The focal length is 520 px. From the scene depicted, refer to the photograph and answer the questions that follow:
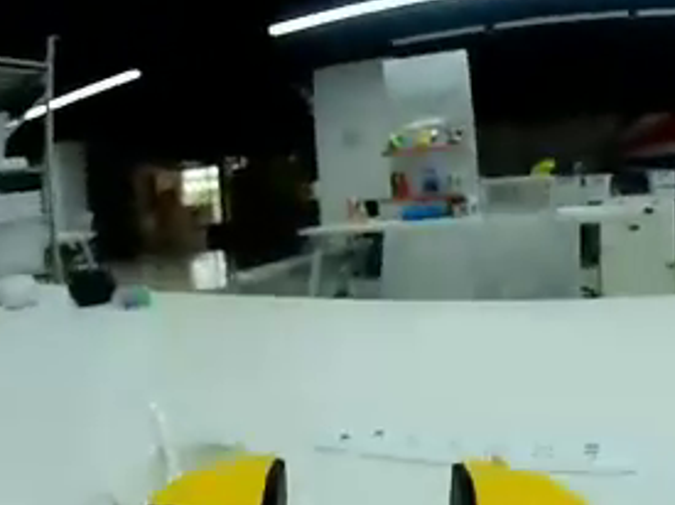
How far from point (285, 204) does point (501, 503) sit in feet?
18.874

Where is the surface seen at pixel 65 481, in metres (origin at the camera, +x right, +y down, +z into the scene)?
(-0.250, 0.213, 0.396)

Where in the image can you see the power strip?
(482, 452)

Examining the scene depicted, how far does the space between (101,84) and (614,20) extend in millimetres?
5571

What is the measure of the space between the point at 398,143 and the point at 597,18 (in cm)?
261.5

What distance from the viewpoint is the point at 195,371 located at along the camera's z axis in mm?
713

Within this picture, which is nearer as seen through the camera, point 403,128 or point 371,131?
point 403,128

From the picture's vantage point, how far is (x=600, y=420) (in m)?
0.439

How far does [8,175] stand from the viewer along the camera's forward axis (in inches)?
92.38

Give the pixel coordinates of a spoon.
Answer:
(160, 442)

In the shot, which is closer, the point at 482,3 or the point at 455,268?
the point at 455,268

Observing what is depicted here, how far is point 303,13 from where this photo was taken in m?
4.034

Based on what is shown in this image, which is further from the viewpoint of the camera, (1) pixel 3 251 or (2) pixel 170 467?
(1) pixel 3 251

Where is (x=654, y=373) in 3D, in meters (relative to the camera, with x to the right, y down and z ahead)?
(0.365, 0.148, 0.512)

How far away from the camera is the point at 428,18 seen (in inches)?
180.88

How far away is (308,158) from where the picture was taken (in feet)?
19.049

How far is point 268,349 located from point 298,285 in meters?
2.945

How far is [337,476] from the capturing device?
41.2 cm

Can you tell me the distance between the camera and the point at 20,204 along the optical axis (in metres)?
2.334
